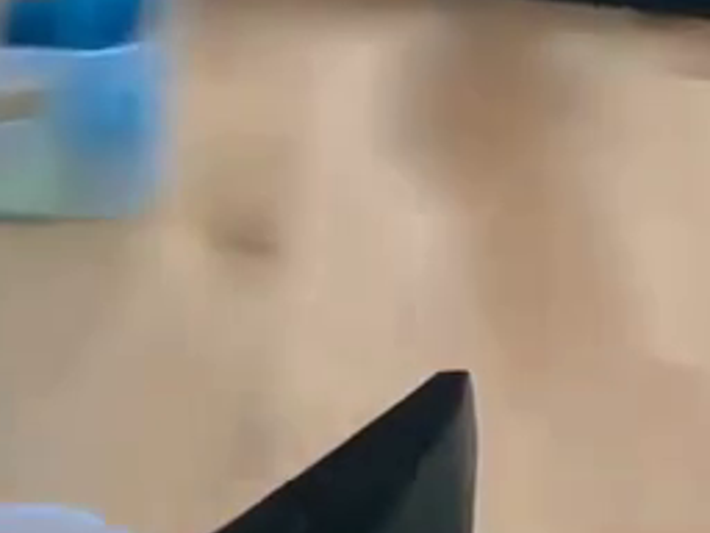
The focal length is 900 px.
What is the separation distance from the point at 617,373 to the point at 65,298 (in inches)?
7.89

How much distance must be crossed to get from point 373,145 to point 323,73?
0.054m

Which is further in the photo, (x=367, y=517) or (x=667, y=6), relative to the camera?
(x=667, y=6)

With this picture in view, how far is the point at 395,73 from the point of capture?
1.460ft

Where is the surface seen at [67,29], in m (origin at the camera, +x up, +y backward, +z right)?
(0.088, -0.365, -0.103)

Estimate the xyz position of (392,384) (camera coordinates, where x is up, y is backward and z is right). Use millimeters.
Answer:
(-42, -325, 15)

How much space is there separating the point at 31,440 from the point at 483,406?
145 millimetres

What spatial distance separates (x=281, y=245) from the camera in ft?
1.202

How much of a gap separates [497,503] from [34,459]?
144 millimetres

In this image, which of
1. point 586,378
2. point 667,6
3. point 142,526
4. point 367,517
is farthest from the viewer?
point 667,6

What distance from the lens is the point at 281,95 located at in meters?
0.427

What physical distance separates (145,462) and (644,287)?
19.9cm

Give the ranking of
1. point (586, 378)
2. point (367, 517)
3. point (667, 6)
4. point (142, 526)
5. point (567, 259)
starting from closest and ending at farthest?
point (367, 517)
point (142, 526)
point (586, 378)
point (567, 259)
point (667, 6)

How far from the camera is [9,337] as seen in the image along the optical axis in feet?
1.095

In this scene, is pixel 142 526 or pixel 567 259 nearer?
pixel 142 526

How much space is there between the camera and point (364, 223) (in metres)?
0.377

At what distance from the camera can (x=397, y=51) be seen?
0.457 metres

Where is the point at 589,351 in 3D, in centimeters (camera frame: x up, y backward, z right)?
(-3.3, -33.8, 9.0)

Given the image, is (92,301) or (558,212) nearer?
(92,301)

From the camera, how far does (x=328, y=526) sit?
6.9cm

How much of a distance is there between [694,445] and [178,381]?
0.597 ft

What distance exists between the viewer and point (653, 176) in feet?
1.337

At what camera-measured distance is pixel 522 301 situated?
1.159ft
